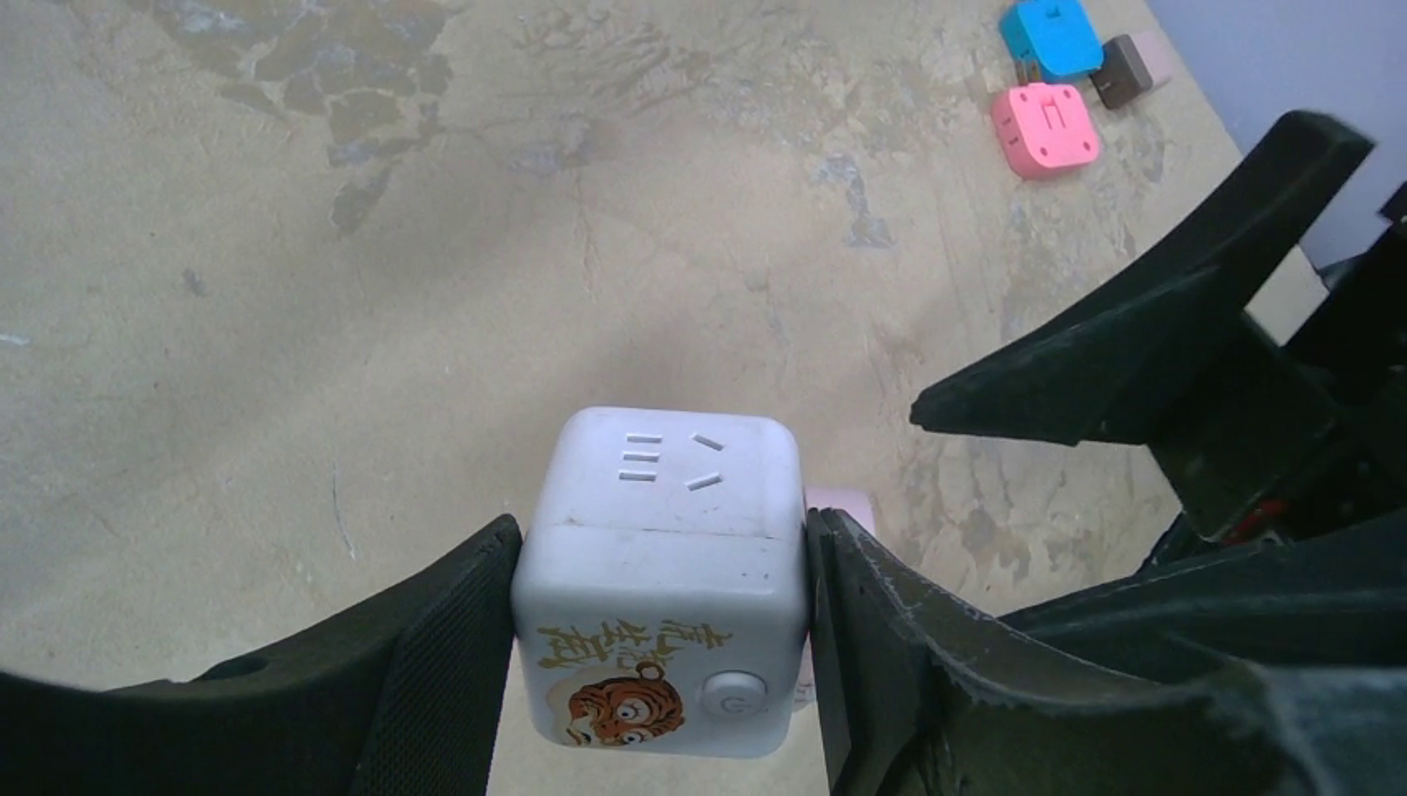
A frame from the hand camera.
The pale pink block near <1047, 136> is the target; the vertical direction the white cube socket near <661, 606> needs to travel in the image is up.
Which way the white cube socket near <661, 606> moves to reach the pale pink block near <1047, 136>, left or right in the image: right.
the white cube socket near <661, 606> is the destination; in depth from the camera, the pale pink block near <1047, 136> goes closer
